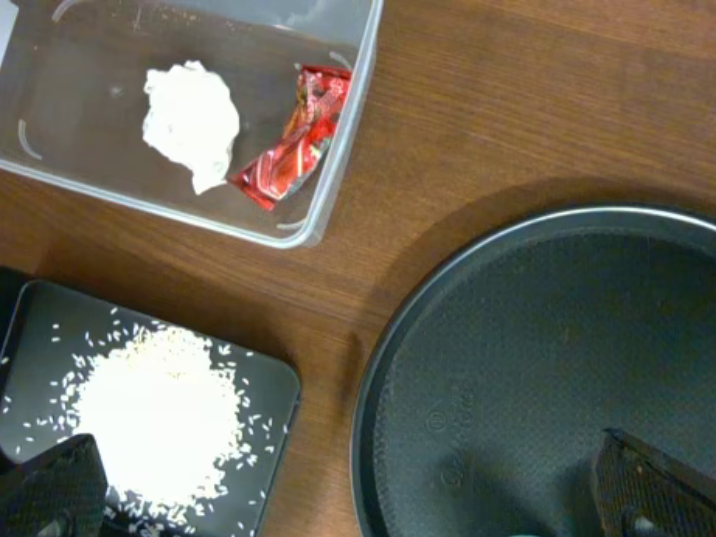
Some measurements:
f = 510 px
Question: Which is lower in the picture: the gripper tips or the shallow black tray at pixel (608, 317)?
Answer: the gripper tips

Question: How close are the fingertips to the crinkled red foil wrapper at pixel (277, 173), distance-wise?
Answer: 30.0 centimeters

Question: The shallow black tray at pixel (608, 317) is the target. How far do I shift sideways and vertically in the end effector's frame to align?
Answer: 18.5 centimeters right; 11.1 centimeters down

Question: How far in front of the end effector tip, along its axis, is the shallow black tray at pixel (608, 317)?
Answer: 24.5 centimeters

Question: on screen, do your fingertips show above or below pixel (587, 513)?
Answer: above

